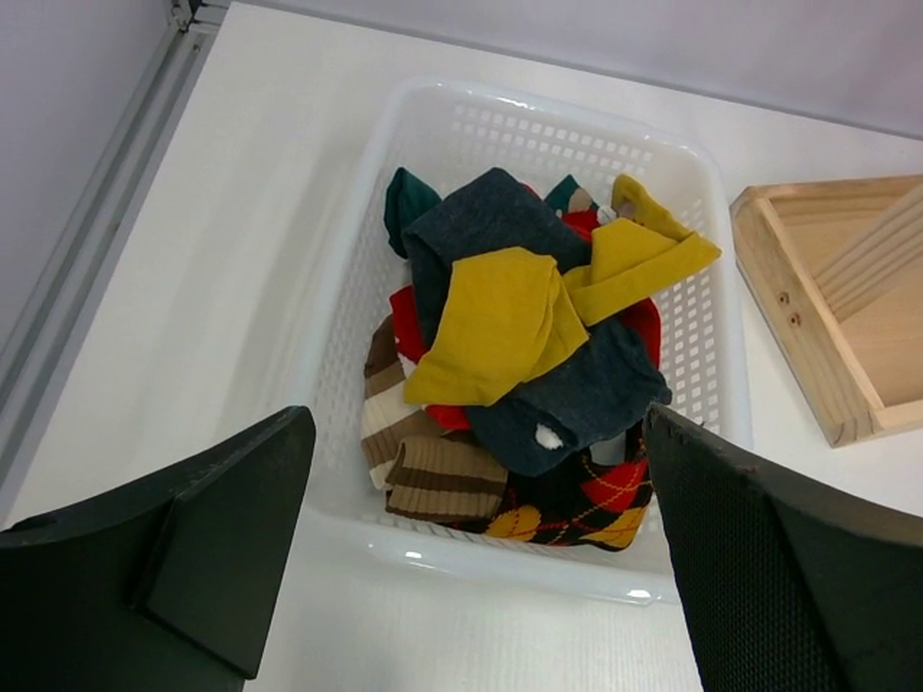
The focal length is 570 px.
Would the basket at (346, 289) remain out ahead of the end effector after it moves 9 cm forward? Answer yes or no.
yes
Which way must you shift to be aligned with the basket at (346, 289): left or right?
left
